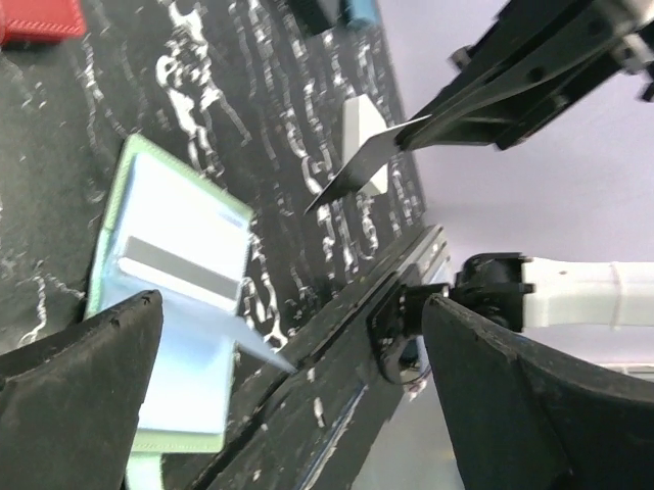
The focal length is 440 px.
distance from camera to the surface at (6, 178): 18 cm
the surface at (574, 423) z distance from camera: 7 cm
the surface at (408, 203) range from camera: 68 cm
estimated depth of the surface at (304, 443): 34 cm
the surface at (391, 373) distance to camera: 51 cm
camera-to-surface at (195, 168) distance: 28 cm
